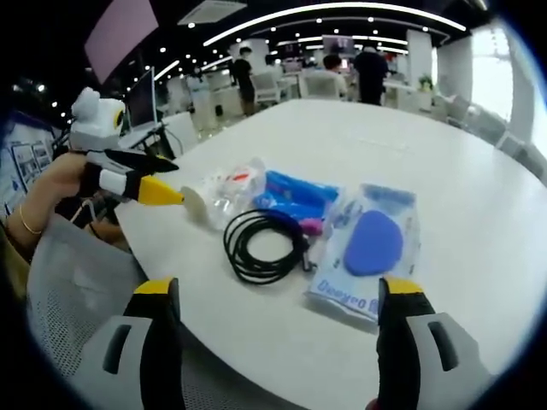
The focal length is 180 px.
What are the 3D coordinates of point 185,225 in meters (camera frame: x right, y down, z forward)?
(-0.174, 0.046, 0.308)

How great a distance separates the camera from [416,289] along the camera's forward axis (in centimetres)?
7.1

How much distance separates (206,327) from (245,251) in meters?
0.117

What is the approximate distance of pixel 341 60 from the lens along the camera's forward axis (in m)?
1.624

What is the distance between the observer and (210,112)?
4.262 m

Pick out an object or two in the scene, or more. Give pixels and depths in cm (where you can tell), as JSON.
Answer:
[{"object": "table", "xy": [479, 213]}, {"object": "bags", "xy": [369, 248], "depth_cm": 20.6}, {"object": "cable", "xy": [261, 243]}]

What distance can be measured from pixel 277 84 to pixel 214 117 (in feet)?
8.654

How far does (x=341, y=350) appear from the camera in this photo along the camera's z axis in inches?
5.13

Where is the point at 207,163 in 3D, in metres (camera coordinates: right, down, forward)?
(-0.205, -0.112, 0.496)

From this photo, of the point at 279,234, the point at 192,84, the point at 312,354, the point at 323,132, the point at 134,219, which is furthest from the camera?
the point at 192,84

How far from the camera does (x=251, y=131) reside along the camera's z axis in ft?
2.142

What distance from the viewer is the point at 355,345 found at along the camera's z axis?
13.1 centimetres

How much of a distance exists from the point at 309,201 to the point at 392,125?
58.3 centimetres

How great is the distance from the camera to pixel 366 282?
177mm

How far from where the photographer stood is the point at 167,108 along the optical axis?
387.6cm

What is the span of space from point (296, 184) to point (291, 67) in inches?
140.25

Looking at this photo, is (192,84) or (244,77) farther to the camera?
(192,84)

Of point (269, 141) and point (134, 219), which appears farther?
point (269, 141)
